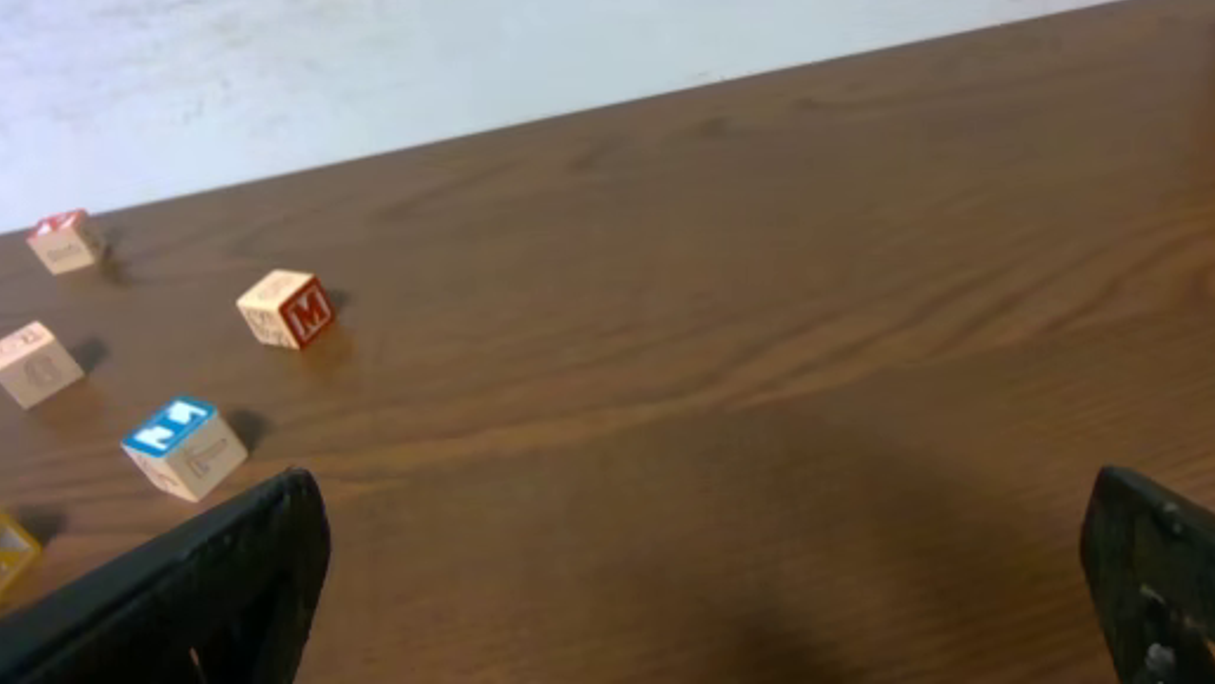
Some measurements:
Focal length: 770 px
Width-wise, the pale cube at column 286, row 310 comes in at 1.6 inches.
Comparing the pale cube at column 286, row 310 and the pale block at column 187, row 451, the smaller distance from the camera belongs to the pale block.
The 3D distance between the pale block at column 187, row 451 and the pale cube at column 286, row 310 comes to 3.7 inches.
